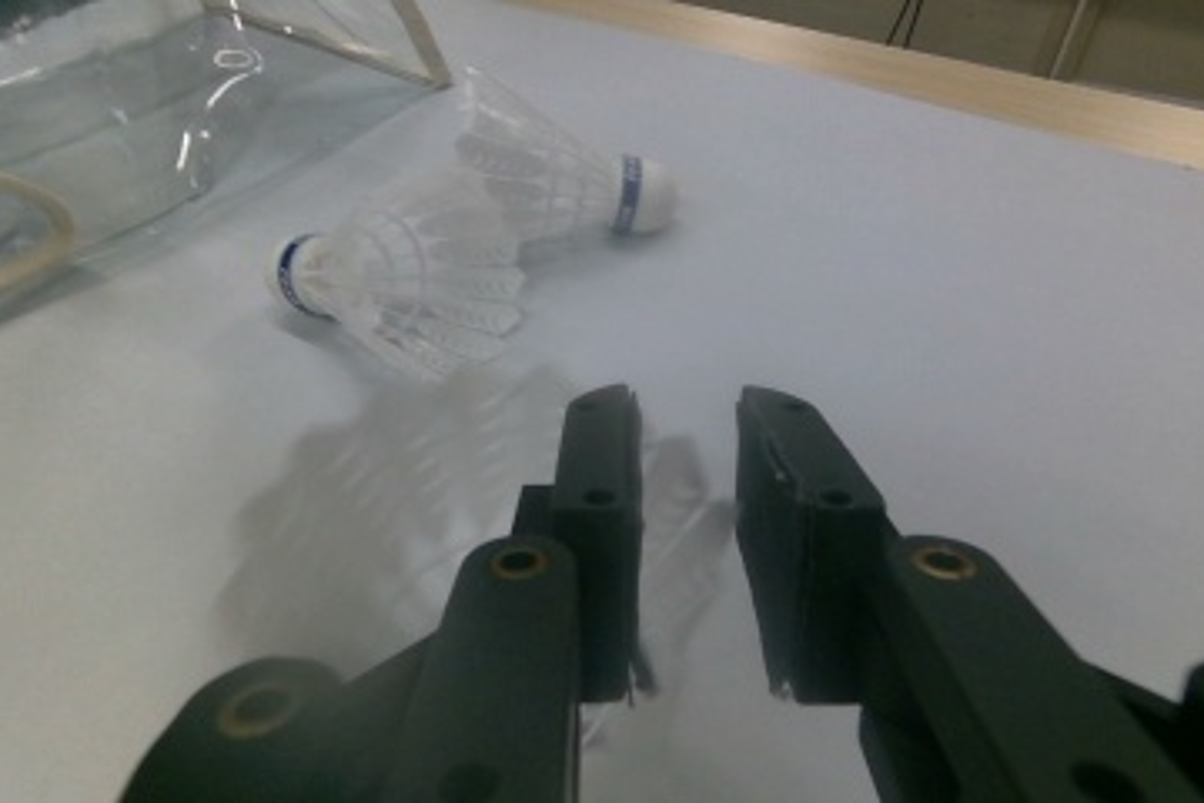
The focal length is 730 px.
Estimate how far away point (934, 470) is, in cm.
19.0
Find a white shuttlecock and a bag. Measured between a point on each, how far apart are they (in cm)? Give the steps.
White shuttlecock: pixel (566, 189), depth ≈ 24.0 cm
Bag: pixel (108, 108), depth ≈ 35.3 cm
Gap in the image plane ≈ 24.4 cm
Depth gap = 35.3 - 24.0 = 11.3 cm
Straight-line distance = sqrt(gap in the image plane^2 + depth gap^2) = sqrt(24.4^2 + 11.3^2) = 26.9 cm
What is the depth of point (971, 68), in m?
0.393
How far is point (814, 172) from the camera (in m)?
0.288
